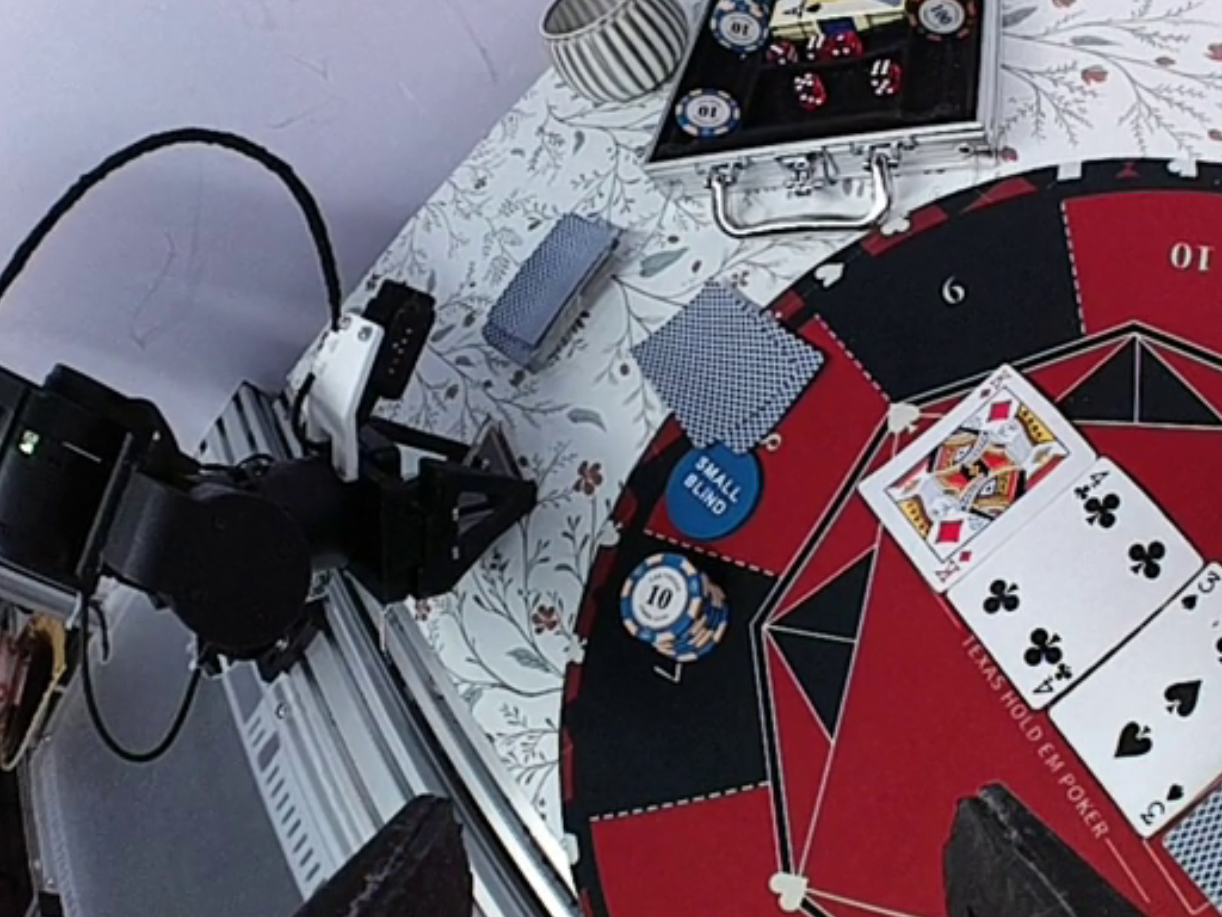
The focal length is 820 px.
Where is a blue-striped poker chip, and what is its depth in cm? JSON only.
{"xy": [705, 113], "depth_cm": 48.2}
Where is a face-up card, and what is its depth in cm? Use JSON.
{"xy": [1087, 571], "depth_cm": 27.8}
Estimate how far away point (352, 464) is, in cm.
34.7
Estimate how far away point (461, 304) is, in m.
0.55
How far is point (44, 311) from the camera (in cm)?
53.2
